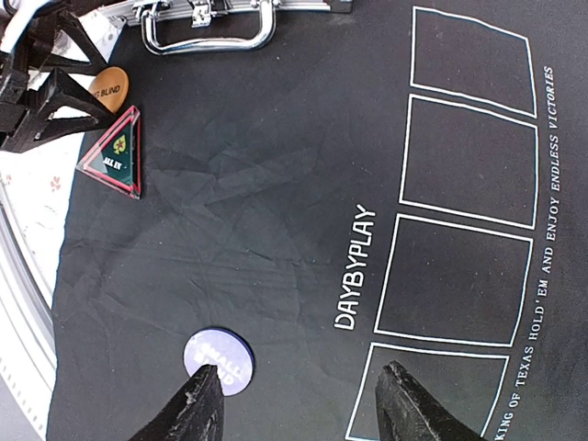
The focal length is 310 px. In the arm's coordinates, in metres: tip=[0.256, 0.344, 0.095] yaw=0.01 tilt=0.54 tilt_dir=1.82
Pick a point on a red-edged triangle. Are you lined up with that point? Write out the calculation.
Red-edged triangle: at (113, 160)
Where the gripper would land: (319, 320)
Gap right in the image ~ -0.144 m
Gap up in the image ~ 0.107 m
Image right, in the arm's axes = (cos(yaw), sin(yaw)) = (cos(0.01), sin(0.01)) = (1.000, 0.010)
Image up, in the arm's axes = (-sin(yaw), cos(yaw)) = (-0.010, 1.000)
Move = gap right * image right + gap up * image up = -0.144 * (1.000, 0.010) + 0.107 * (-0.010, 1.000) = (-0.145, 0.106) m
Goal = tip + move = (0.256, 0.344) + (-0.145, 0.106) = (0.111, 0.450) m
Distance to move = sqrt((-0.145)**2 + 0.106**2) = 0.180 m
Lined up (within 0.02 m)? 0.180 >= 0.02, so no
